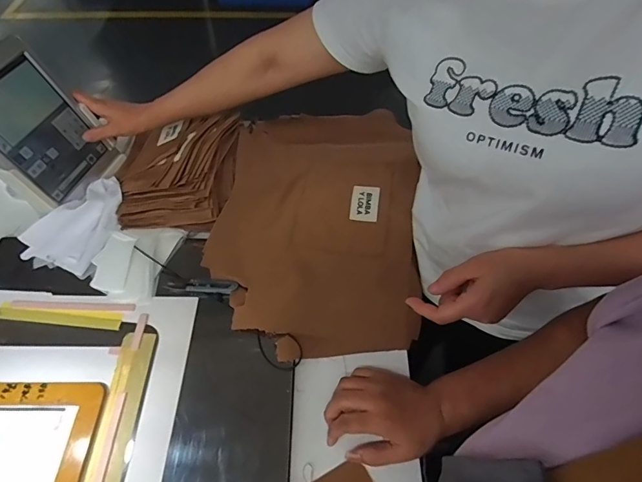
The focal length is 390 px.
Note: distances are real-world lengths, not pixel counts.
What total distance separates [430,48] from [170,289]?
0.440m

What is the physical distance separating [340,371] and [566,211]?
319mm

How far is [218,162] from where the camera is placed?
0.608 meters

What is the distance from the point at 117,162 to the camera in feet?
2.153

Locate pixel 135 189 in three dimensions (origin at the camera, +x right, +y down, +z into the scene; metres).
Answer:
(-0.280, -0.078, 0.592)

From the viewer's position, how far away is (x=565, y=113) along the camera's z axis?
0.975 feet

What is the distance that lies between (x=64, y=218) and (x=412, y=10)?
0.536 metres

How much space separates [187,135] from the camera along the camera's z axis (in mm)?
623

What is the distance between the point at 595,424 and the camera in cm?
21.0

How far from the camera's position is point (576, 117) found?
29.2cm

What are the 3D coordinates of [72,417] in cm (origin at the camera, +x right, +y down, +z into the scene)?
(-28.9, 20.5, 45.5)

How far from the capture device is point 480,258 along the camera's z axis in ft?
1.303

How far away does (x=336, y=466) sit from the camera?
44.9cm

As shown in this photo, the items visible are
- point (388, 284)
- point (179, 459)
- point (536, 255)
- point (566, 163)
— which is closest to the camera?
point (566, 163)

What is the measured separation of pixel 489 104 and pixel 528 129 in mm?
43

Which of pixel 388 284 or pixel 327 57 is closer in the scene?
pixel 327 57

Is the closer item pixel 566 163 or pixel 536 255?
pixel 566 163

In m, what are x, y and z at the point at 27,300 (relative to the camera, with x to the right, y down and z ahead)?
(-0.402, 0.081, 0.537)

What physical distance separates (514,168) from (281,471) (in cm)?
39.6

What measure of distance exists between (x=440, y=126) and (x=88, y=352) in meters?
0.494

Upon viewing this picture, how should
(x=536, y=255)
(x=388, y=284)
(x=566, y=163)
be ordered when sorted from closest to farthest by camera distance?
(x=566, y=163) < (x=536, y=255) < (x=388, y=284)

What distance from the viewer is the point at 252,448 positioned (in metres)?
0.445

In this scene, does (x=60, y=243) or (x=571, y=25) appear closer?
(x=571, y=25)
